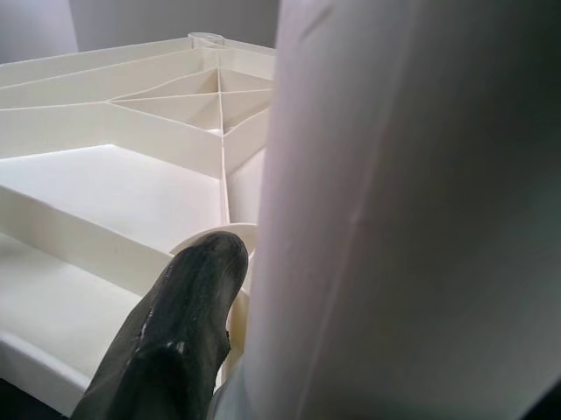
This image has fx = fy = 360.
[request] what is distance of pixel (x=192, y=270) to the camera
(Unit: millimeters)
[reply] 72 millimeters
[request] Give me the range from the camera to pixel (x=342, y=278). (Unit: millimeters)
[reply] 63 millimeters
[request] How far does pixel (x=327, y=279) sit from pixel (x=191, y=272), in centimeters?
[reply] 2.7 centimeters
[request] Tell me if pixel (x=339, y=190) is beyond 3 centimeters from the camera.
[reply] yes
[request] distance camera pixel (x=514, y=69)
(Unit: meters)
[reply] 0.044 meters
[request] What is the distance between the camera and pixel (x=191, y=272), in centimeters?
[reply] 7.1 centimeters
